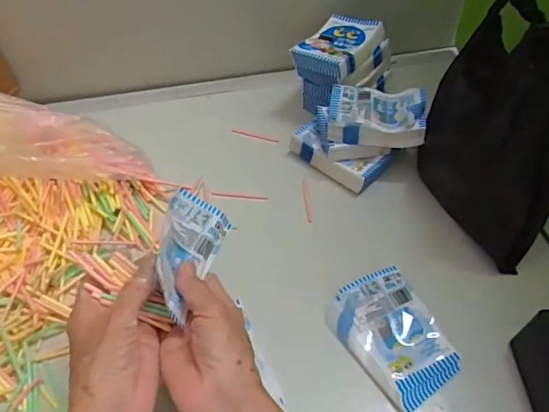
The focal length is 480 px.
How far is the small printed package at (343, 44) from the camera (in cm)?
59.4
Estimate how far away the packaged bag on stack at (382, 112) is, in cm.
54.3
